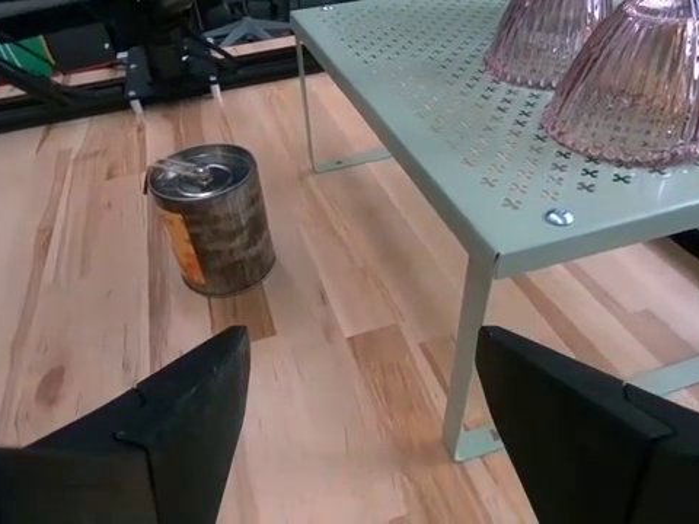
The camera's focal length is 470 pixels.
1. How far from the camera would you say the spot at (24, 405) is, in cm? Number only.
29.1
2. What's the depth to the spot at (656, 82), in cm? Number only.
17.9
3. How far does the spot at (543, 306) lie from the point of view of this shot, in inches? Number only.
13.2
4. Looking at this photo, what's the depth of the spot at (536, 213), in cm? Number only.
16.9
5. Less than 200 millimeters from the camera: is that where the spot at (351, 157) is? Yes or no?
No
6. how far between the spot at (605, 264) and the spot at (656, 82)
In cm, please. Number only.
21.2
